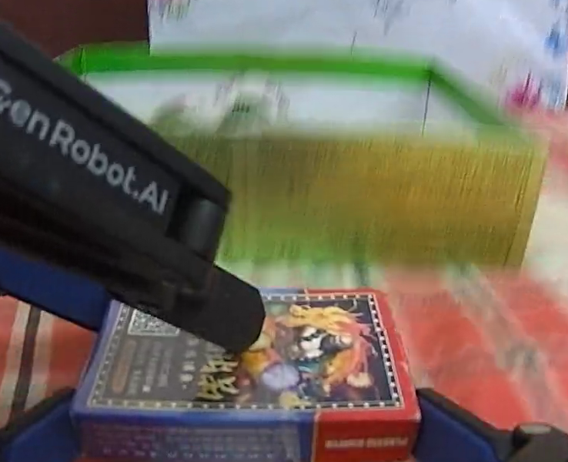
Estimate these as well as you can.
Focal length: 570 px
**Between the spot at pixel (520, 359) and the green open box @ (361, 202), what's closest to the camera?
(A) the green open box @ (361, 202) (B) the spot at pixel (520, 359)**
B

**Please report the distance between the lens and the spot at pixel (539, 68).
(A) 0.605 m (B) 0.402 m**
A

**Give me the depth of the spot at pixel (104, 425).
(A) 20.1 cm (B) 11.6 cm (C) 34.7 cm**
B

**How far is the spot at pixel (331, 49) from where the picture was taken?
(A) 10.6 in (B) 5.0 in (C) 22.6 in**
C

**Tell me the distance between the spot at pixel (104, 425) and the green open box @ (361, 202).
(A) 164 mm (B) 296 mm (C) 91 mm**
A

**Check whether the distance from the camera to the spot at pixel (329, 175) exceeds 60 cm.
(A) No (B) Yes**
A

